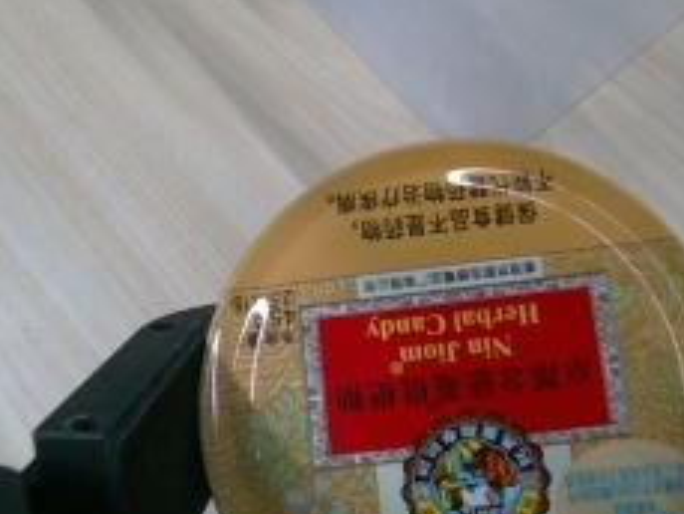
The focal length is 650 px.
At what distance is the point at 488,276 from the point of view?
3.04 inches

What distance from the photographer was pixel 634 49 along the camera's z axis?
0.231 m

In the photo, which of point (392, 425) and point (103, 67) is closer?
point (392, 425)

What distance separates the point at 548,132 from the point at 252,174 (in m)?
0.102

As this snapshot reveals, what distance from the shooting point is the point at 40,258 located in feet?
0.702

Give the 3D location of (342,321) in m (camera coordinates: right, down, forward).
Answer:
(0.000, 0.008, 0.078)

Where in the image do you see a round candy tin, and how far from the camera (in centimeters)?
[473,398], 7.5 centimeters

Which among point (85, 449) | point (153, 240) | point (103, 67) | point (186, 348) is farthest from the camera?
point (103, 67)

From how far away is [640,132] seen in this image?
0.221 m

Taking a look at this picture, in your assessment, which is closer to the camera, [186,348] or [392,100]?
[186,348]

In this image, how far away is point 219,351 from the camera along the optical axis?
0.263ft

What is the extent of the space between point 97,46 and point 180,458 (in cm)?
19.9

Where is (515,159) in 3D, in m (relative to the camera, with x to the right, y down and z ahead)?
(0.022, -0.012, 0.080)

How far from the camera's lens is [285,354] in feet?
0.258

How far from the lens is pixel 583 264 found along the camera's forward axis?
0.076 meters

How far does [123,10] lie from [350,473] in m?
0.217

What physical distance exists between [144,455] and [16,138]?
0.191 m

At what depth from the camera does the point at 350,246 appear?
0.080 metres
